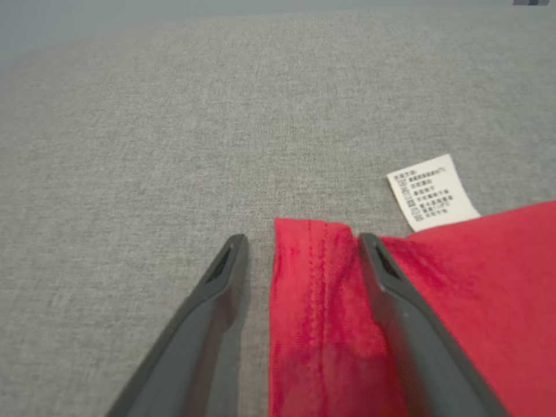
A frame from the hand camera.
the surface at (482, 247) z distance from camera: 9.1 centimeters
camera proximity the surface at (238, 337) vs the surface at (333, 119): the surface at (238, 337)
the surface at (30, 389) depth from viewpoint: 9.4 centimeters
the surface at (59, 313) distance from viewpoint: 10.6 centimeters
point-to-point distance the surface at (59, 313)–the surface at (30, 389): 2.5 centimeters
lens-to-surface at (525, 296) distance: 7.9 centimeters
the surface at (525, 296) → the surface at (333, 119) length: 10.8 centimeters
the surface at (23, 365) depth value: 9.9 centimeters
